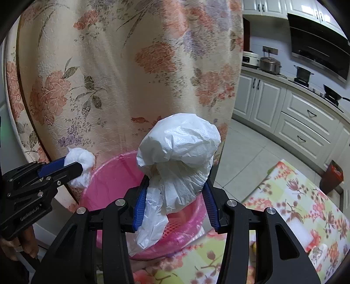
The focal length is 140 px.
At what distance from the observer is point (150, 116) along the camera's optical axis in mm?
305

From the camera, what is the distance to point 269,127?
1.348m

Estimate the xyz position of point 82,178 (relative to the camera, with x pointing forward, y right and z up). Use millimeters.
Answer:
(135, -117, -43)

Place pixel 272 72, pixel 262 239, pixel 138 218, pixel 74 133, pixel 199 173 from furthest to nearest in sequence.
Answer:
pixel 272 72
pixel 74 133
pixel 199 173
pixel 138 218
pixel 262 239

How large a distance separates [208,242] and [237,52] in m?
0.553

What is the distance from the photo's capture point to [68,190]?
0.223 meters

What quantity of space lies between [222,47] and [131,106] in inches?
12.32

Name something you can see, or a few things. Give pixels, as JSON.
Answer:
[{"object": "floral cloth", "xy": [295, 207]}]

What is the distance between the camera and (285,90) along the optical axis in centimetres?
99.3

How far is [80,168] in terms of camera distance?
131 mm

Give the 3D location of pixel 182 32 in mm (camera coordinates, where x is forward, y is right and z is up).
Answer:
(215, 13, 239)

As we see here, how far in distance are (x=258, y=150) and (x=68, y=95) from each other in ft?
5.156

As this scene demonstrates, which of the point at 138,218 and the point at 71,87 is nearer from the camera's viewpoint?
the point at 138,218

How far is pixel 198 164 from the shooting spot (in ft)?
0.304

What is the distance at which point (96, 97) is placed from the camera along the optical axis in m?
0.225

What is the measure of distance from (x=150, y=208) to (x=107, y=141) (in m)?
0.242

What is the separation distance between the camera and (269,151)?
125.3 centimetres

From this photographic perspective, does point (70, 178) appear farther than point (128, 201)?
Yes
